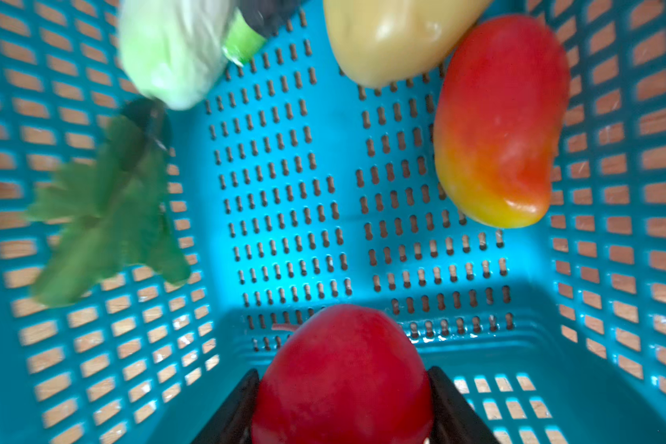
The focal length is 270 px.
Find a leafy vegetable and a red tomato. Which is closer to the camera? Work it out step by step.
Leafy vegetable: pixel (109, 196), depth ≈ 11.7 cm
Red tomato: pixel (343, 404), depth ≈ 7.3 cm
Depths: 7.3 < 11.7
Answer: red tomato
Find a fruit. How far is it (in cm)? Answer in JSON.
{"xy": [504, 94], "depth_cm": 10.1}
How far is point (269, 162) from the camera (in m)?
0.169
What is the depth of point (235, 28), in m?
0.139
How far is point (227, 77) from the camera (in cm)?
17.0
